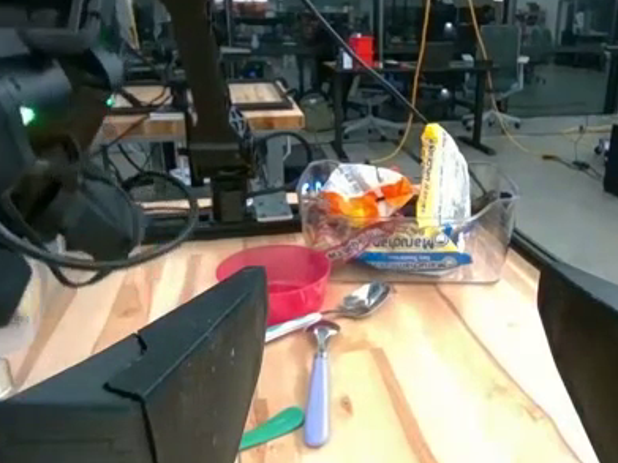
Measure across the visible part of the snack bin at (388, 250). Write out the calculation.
Real span ≈ 25.0 cm
Edges: (302, 220), (512, 224)
Apparent span = √((512 − 302)² + (224 − 220)²) = 210 px
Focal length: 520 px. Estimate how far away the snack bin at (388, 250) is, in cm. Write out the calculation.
Depth = focal length × real span / apparent span = 520 × 25.0 / 210 = 61.9 cm
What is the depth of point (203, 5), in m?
0.534
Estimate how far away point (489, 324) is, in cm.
51.8
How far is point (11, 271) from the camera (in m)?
0.290
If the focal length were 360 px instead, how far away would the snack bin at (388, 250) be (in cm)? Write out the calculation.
Depth = focal length × real span / apparent span = 360 × 25.0 / 210 = 42.9 cm
